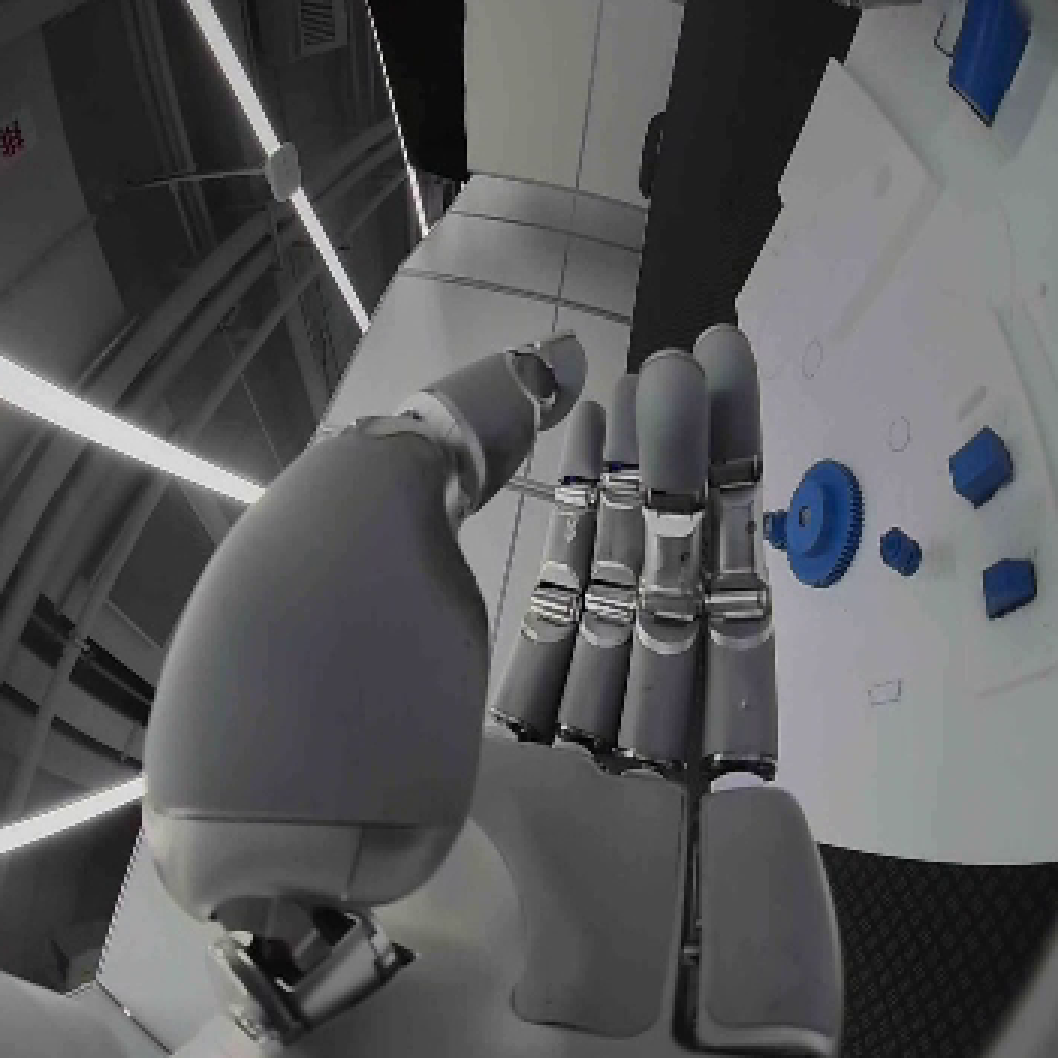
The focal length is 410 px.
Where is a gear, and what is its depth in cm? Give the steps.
Pixel: (821, 510)
Opposite edges: (822, 462), (822, 586)
Size in the image = 586 - 462 = 124 px
Real size ≈ 5.6 cm
Depth = focal length × real size / size in the image = 410 × 5.6 / 124 = 18.5 cm
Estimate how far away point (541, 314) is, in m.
1.815
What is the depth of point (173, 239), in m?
1.936
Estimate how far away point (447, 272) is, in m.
2.012
